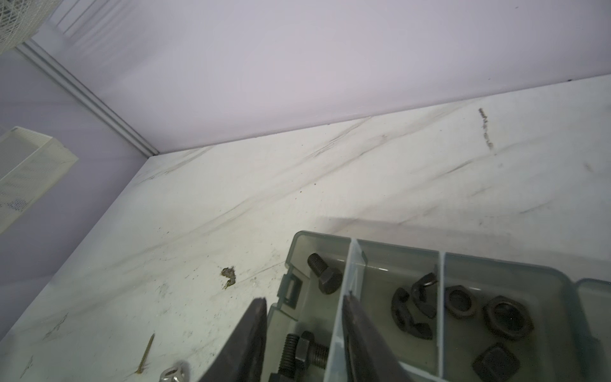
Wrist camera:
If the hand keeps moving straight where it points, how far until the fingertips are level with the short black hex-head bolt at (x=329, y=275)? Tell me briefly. Estimated 8.6 cm.
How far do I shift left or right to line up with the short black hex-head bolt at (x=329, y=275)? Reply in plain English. 2.9 cm right to line up with the short black hex-head bolt at (x=329, y=275).
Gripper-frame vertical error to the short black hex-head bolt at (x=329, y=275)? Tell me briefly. Go 7.9 cm down.
